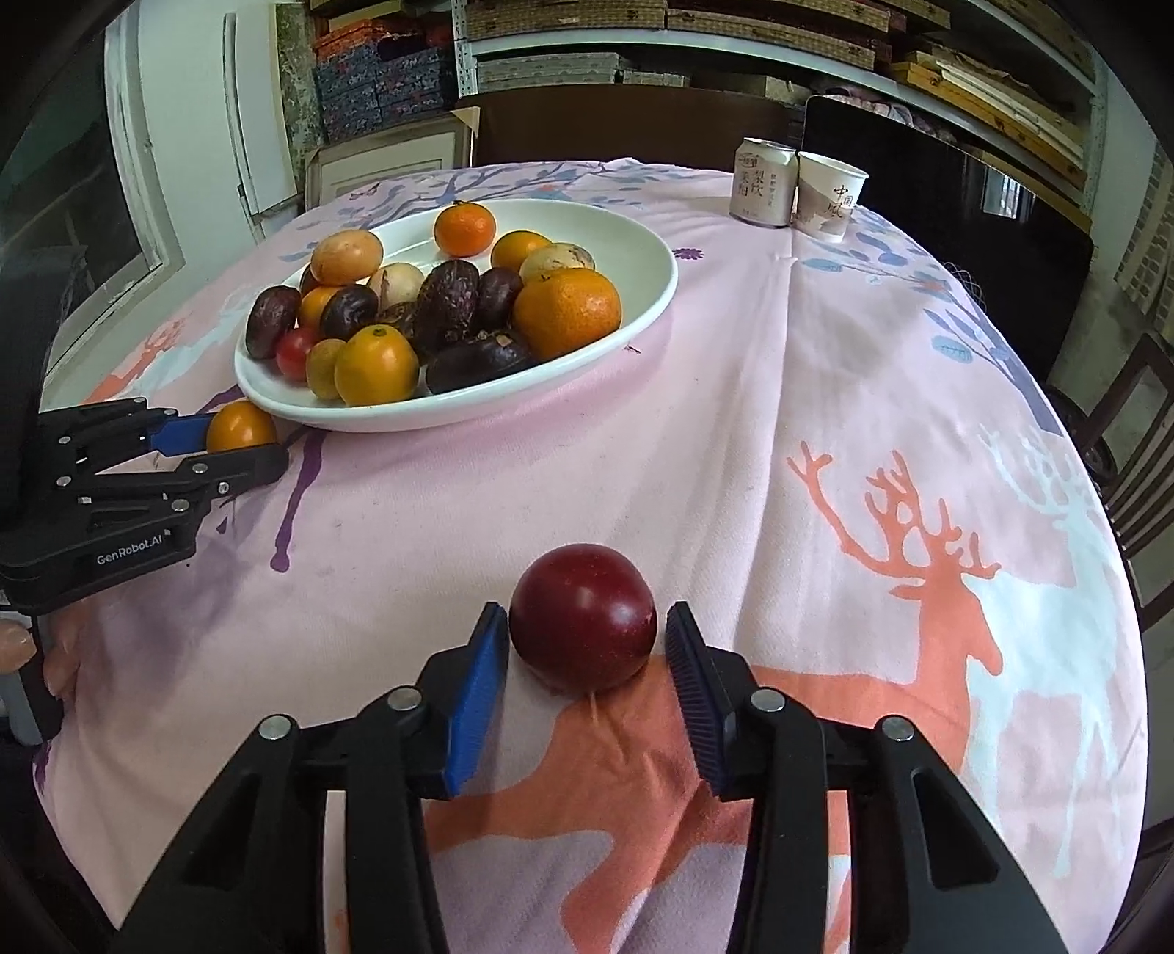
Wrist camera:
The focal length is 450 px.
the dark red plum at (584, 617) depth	10.3 centimeters
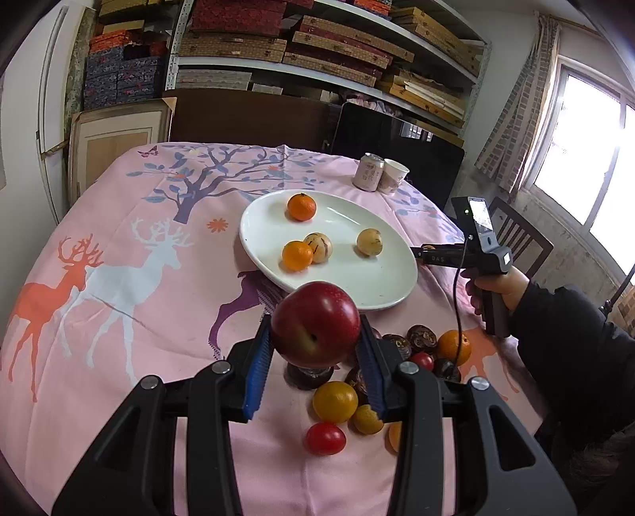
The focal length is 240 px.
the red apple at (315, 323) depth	9.7 centimeters
